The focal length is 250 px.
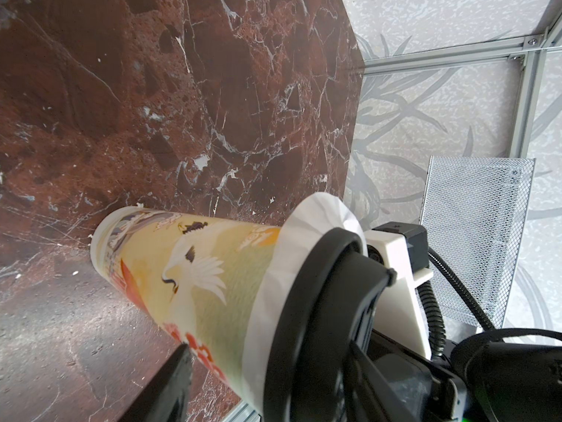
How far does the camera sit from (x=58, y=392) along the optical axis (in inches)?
6.52

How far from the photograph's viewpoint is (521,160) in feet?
1.947

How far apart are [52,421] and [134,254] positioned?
5.86 inches

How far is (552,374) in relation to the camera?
17.2 centimetres

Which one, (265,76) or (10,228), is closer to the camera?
(10,228)

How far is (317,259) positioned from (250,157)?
264 millimetres

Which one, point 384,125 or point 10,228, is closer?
point 10,228

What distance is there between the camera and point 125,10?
6.81 inches

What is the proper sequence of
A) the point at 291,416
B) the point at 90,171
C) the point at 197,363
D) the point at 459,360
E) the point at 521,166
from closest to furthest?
the point at 291,416 → the point at 90,171 → the point at 459,360 → the point at 197,363 → the point at 521,166

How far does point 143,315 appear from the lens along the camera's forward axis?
8.66 inches

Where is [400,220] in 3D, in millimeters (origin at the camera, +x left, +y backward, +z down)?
(-347, -763, 28)

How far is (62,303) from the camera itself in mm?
161

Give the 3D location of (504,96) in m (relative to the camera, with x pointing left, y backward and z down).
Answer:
(-0.544, -0.664, -0.263)

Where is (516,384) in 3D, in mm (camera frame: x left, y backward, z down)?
(-156, -178, 108)

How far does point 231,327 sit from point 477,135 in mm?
826

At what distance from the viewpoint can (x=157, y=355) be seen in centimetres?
24.0

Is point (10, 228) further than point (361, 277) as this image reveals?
Yes

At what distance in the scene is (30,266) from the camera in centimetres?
14.4

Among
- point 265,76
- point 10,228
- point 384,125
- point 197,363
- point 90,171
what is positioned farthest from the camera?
point 384,125

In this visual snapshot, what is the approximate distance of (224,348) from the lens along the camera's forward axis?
0.084 meters

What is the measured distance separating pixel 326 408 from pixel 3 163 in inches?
7.67

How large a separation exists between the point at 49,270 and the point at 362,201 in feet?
2.548

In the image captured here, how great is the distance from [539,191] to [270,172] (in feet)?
2.190
